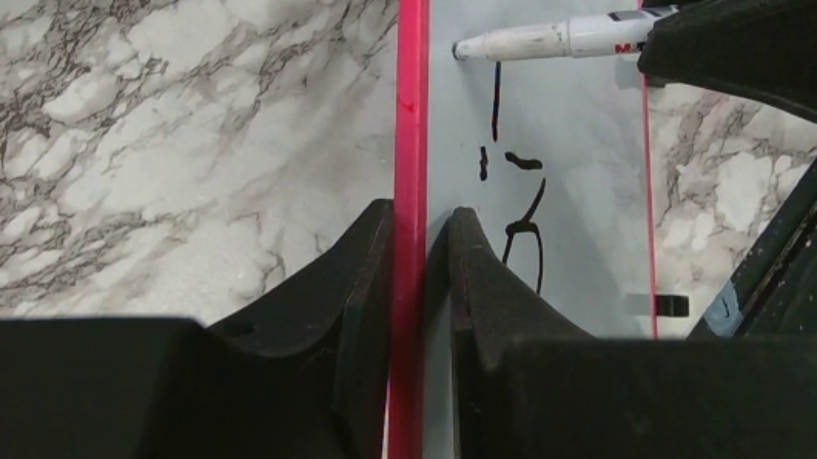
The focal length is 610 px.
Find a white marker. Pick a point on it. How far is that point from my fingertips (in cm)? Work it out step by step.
Where the fingertips would meet: pixel (417, 223), depth ≈ 14.9 cm
White marker: pixel (615, 33), depth ≈ 13.6 cm
Ahead = object depth − fingertip depth = 13.6 − 14.9 = -1.3 cm
Right of the fingertips ≈ 4.5 cm
Down from the fingertips ≈ -4.5 cm
Distance = √(ahead² + right² + down²) = √((-1.3)² + 4.5² + (-4.5)²) = 6.5 cm
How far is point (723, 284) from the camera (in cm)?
39.8
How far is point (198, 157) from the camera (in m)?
0.343
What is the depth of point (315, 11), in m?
0.370
